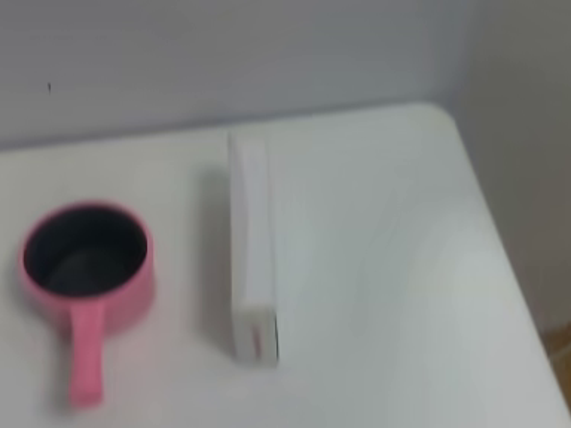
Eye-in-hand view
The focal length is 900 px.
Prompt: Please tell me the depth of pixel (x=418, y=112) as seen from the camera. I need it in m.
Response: 0.777 m.

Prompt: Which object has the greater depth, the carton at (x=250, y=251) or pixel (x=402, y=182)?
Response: Probably pixel (x=402, y=182).

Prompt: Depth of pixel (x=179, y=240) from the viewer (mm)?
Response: Its depth is about 686 mm.

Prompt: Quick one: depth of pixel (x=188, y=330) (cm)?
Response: Roughly 63.7 cm from the viewpoint.

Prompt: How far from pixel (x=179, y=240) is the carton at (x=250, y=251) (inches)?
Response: roughly 4.6 in

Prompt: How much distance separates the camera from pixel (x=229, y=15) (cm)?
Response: It's roughly 66.3 cm from the lens.

